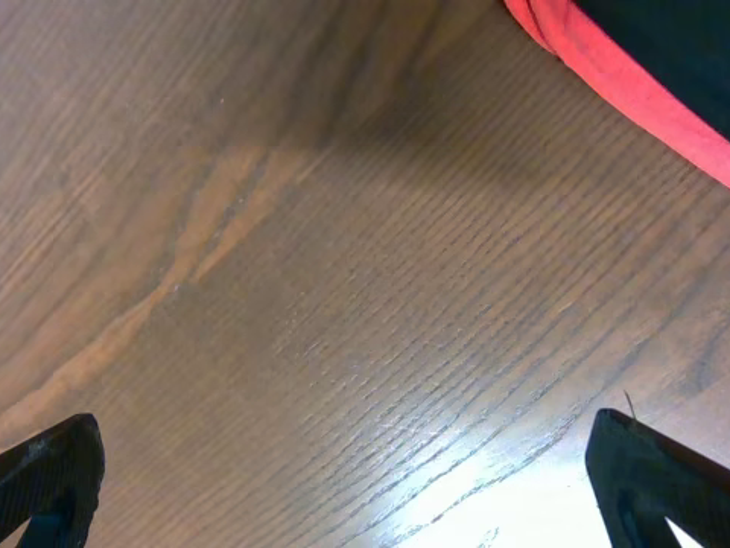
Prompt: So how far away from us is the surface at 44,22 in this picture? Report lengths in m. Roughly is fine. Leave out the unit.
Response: 0.27

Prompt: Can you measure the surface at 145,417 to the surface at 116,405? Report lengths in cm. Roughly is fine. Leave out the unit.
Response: 2

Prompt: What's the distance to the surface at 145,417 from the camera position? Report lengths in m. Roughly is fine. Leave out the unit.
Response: 0.27

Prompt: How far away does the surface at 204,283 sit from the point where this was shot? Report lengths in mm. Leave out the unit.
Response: 254

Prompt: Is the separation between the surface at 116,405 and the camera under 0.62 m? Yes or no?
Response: yes

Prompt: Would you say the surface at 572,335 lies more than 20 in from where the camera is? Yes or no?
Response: no

